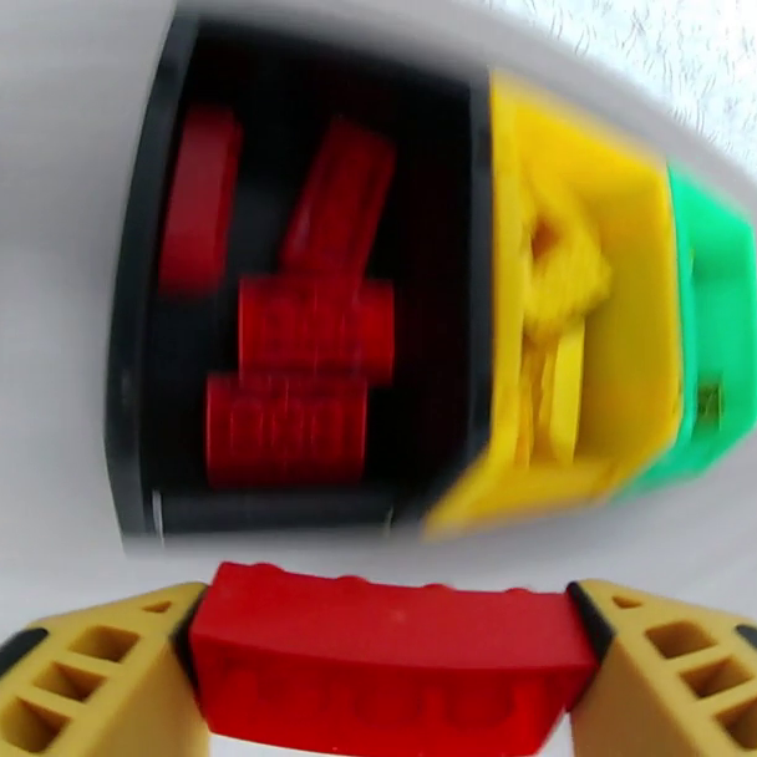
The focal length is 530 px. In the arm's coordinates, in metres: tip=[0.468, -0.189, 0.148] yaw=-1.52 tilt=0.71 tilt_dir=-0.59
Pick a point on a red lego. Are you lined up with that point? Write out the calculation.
Red lego: at (390, 686)
Where the gripper would land if it went straight down: (386, 626)
Error right in the image ≈ -0.012 m
Error up in the image ≈ 0.001 m
Image right, in the arm's axes = (cos(yaw), sin(yaw)) = (cos(-1.52), sin(-1.52)) = (0.051, -0.999)
Image up, in the arm's axes = (-sin(yaw), cos(yaw)) = (0.999, 0.051)
Move = error right * image right + error up * image up = -0.012 * (0.051, -0.999) + 0.001 * (0.999, 0.051) = (0.000, 0.012) m
Goal = tip + move = (0.468, -0.189) + (0.000, 0.012) = (0.468, -0.177) m
Distance to move = sqrt(0.000^2 + 0.012^2) = 0.012 m
Lined up (within 0.02 m)? 0.012 < 0.02, so yes
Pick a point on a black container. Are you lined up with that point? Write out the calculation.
Black container: at (141, 374)
Where the gripper would land if it went straight down: (386, 626)
Error right in the image ≈ -0.041 m
Error up in the image ≈ 0.050 m
Image right, in the arm's axes = (cos(yaw), sin(yaw)) = (cos(-1.52), sin(-1.52)) = (0.051, -0.999)
Image up, in the arm's axes = (-sin(yaw), cos(yaw)) = (0.999, 0.051)
Move = error right * image right + error up * image up = -0.041 * (0.051, -0.999) + 0.050 * (0.999, 0.051) = (0.048, 0.044) m
Goal = tip + move = (0.468, -0.189) + (0.048, 0.044) = (0.516, -0.145) m
Distance to move = sqrt(0.048^2 + 0.044^2) = 0.065 m
Lined up (within 0.02 m)? 0.065 >= 0.02, so no
